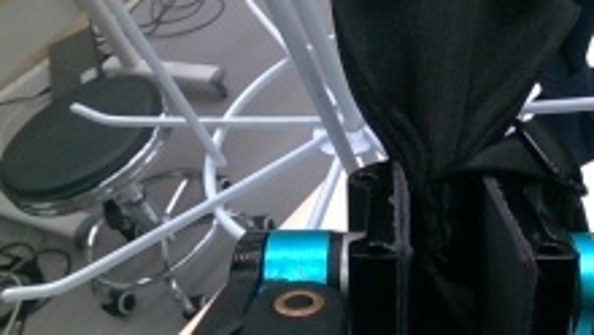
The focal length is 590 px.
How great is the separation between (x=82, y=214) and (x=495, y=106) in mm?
1554

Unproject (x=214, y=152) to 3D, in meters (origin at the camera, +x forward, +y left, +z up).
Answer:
(0.190, 0.025, 0.005)

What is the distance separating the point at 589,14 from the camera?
0.523 feet

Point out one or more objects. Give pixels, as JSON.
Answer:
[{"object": "black cloth", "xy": [457, 90]}]

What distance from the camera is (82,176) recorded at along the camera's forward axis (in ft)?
3.339

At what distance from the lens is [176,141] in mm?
1751

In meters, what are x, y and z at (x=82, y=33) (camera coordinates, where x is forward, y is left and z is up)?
(2.309, 0.777, 0.492)

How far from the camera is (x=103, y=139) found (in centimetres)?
106.7

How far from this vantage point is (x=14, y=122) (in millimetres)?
2208

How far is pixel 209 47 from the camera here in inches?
82.48

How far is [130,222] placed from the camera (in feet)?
4.718

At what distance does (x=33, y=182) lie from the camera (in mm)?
1049

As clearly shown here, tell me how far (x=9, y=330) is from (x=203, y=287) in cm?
47.5

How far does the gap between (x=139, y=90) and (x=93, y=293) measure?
0.481 metres
